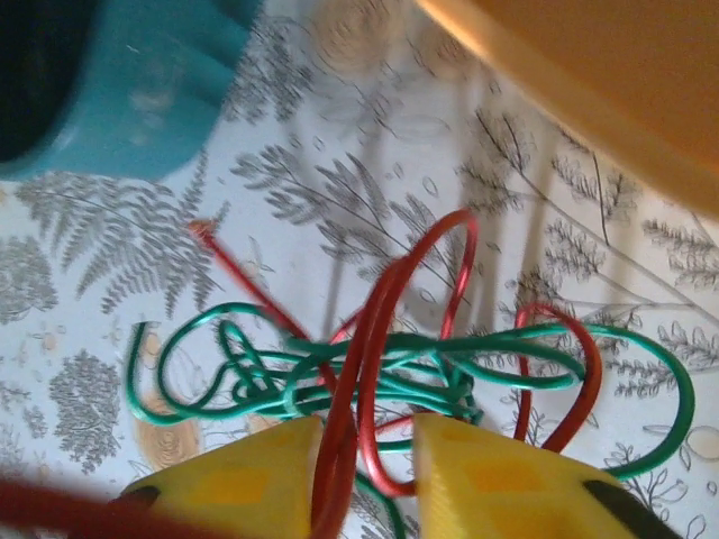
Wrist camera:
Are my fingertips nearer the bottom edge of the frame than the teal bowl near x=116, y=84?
yes
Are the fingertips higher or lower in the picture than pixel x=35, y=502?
higher
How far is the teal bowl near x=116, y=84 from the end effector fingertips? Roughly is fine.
13 centimeters
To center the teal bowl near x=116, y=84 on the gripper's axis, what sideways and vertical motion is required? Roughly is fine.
left 8 centimeters, up 7 centimeters
